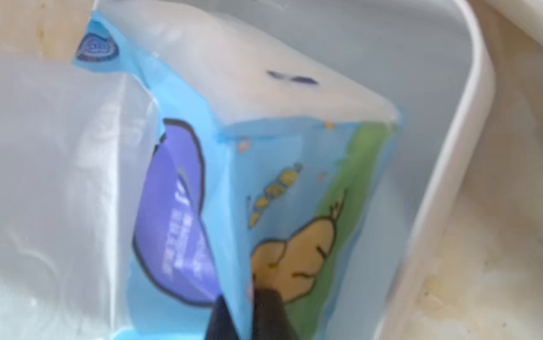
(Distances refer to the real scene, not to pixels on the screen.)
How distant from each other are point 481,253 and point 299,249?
79mm

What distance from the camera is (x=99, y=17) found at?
4.70 inches

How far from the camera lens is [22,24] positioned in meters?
0.267

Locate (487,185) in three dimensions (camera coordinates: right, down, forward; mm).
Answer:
(67, 3, 143)

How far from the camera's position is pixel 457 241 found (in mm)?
148

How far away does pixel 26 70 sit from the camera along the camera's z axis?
0.273ft

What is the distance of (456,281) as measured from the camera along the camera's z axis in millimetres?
150

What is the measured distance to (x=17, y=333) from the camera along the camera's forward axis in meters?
0.086

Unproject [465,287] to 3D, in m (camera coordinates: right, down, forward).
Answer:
(0.060, 0.032, 0.148)

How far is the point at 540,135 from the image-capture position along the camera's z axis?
0.135 m

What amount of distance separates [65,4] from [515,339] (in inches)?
10.30

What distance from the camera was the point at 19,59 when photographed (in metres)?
0.083

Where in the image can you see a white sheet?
(23, 201)
